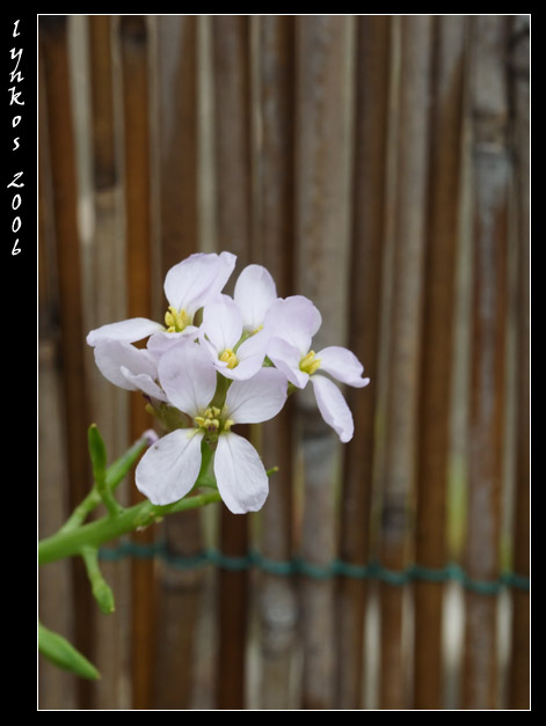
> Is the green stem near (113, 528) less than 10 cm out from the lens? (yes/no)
No.
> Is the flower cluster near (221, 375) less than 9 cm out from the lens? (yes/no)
No.
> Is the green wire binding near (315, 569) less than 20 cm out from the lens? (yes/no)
No.
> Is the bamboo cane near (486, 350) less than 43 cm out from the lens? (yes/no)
Yes.
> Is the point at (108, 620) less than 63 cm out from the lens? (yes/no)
Yes.
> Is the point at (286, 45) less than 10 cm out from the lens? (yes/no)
No.
